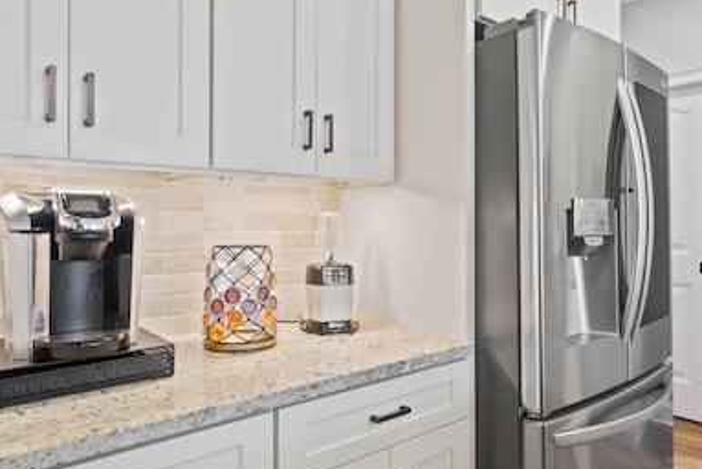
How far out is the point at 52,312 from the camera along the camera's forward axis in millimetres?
1129

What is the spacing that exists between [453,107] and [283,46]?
51cm

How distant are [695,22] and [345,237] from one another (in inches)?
109

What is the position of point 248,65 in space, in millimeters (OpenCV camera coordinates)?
(-263, -437, 1453)

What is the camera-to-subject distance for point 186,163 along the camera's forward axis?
1.35 meters

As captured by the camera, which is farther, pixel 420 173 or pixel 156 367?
pixel 420 173

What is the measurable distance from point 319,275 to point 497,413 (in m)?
0.66

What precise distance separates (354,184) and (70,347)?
105cm

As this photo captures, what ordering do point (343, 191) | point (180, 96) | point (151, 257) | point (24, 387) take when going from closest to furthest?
point (24, 387) → point (180, 96) → point (151, 257) → point (343, 191)

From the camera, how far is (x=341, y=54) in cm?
166

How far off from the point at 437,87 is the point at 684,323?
8.70 ft

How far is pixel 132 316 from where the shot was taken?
1.23 meters

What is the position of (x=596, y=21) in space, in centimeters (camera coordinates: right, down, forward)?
(96, -83, 212)

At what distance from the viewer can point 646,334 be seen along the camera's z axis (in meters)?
1.75

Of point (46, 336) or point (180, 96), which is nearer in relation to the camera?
point (46, 336)

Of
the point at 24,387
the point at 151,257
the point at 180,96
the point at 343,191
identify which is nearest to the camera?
the point at 24,387

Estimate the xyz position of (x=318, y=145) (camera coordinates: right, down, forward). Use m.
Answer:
(-0.09, -0.25, 1.59)

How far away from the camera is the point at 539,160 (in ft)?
4.76

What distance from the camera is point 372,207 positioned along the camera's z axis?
1.88 meters

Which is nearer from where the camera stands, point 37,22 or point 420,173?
point 37,22

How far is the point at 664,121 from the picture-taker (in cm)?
196

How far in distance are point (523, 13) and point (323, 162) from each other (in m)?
0.85

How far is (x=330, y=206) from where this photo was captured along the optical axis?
2.05m
